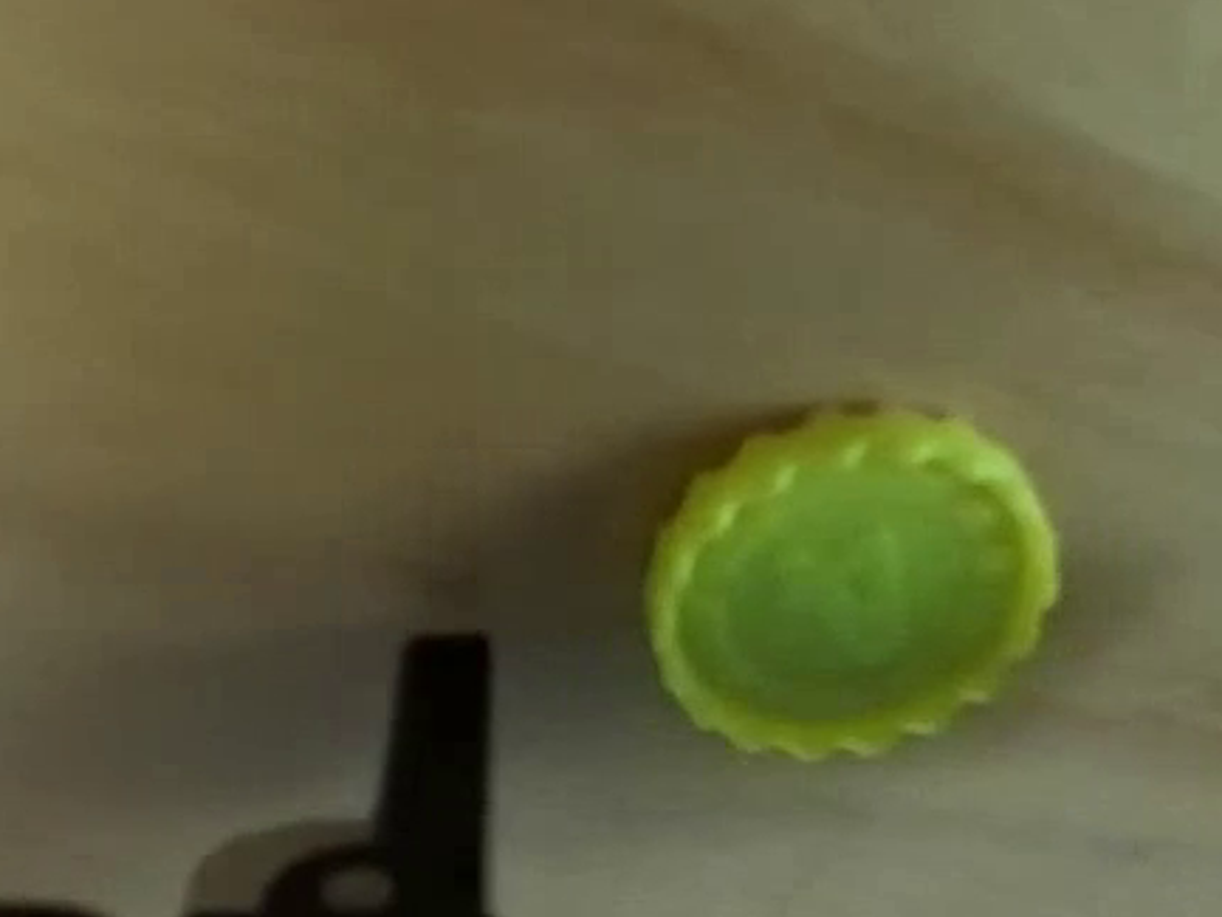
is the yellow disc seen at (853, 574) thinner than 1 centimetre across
no
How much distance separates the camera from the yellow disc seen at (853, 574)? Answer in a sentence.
It's 15.9 centimetres away.
